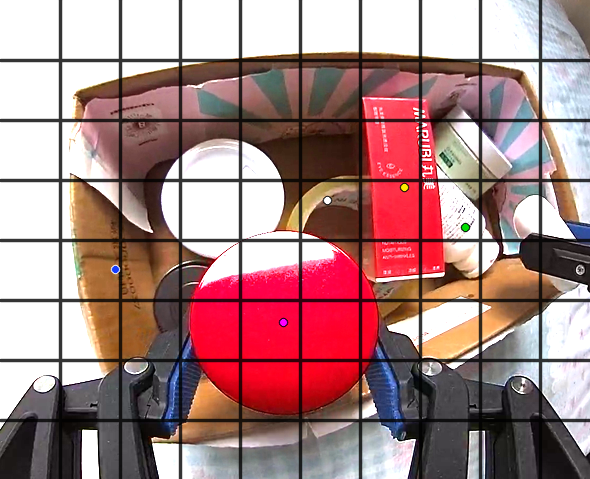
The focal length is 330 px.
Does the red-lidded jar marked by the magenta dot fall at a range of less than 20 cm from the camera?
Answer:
Yes.
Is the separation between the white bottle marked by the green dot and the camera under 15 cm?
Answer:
No.
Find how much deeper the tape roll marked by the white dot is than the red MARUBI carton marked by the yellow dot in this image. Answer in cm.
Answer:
4.5 cm.
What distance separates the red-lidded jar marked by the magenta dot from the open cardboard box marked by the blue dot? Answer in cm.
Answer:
11.1 cm.
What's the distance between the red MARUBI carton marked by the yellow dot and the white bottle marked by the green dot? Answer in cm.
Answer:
7.9 cm.
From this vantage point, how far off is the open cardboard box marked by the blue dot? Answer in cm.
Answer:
15.0 cm.
